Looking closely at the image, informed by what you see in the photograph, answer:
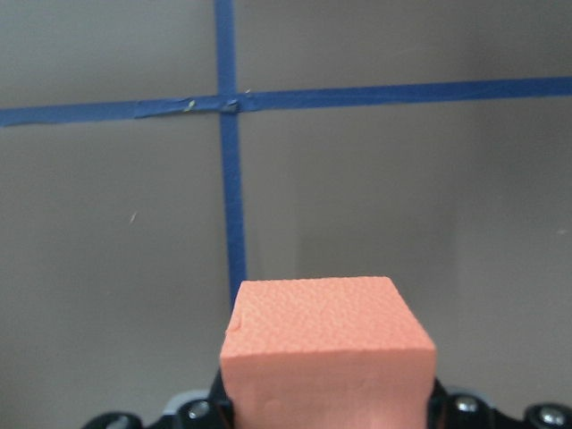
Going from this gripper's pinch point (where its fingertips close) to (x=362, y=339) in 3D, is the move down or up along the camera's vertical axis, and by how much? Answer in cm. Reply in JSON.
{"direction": "up", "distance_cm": 2.1}

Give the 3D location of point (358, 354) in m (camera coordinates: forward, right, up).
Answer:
(0.116, 0.020, -0.039)

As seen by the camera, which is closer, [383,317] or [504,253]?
[383,317]

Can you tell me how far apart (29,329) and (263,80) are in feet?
0.621

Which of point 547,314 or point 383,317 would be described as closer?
point 383,317

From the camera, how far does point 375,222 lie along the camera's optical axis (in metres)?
0.226

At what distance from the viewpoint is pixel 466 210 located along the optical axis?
22.5 cm

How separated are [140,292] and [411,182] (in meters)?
0.160

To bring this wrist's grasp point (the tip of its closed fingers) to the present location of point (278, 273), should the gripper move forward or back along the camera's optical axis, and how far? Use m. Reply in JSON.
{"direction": "forward", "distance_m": 0.068}

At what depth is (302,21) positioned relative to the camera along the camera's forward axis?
0.724 feet

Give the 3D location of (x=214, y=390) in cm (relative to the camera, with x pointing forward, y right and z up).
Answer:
(11.9, -2.1, -5.0)

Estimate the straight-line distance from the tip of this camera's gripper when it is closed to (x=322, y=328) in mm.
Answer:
40

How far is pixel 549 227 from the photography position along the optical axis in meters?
0.225

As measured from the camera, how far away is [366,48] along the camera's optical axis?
0.221m

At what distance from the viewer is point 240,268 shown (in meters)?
0.228

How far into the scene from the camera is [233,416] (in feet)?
0.359

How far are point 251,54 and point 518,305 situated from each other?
199 mm

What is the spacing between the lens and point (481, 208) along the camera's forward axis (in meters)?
0.225

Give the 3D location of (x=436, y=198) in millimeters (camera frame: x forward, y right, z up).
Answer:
(225, 80, 9)

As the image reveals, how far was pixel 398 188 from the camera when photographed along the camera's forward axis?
22.5cm

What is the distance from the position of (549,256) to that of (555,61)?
10.5cm

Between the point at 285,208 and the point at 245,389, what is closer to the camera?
the point at 245,389

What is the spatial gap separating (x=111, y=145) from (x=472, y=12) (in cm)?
20.5

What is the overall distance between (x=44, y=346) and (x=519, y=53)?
0.306m

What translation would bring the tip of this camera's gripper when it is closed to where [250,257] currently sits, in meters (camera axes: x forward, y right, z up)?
(0.068, -0.032, 0.034)
